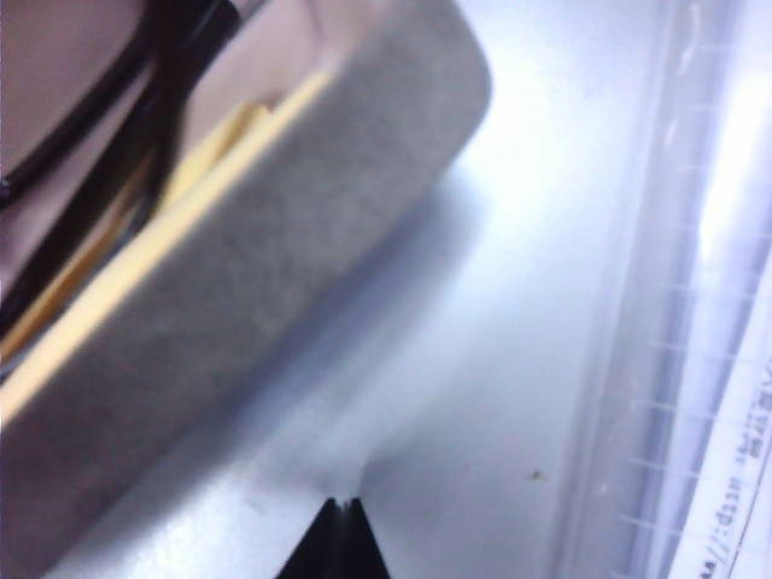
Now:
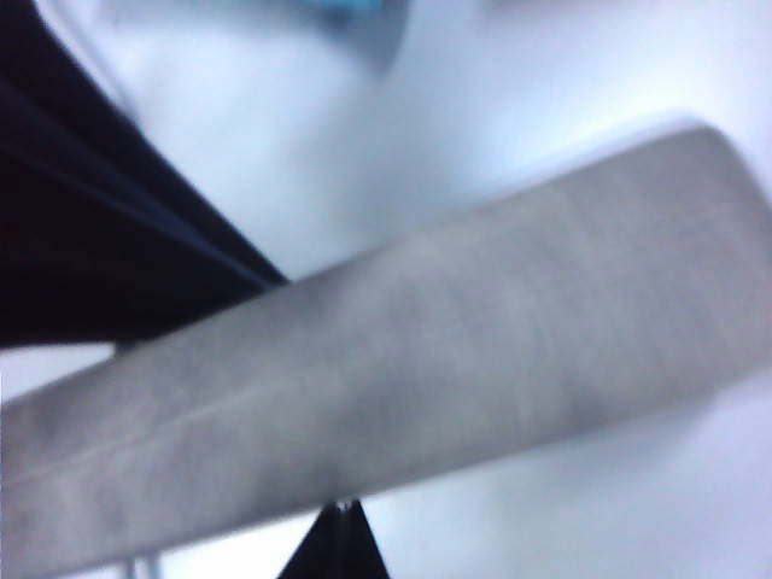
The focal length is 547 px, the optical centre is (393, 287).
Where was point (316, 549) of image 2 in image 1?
on the gripper
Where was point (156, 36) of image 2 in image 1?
out of view
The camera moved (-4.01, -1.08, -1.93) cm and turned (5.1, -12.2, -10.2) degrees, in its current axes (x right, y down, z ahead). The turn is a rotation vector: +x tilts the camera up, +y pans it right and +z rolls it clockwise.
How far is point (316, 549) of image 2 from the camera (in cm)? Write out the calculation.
In image 1: it moves with the camera, so can't triangulate
Depth by eye ≈ 8.0 cm
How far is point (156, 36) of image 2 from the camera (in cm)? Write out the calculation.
In image 1: out of view, so can't triangulate
Depth by eye ≈ 18.7 cm
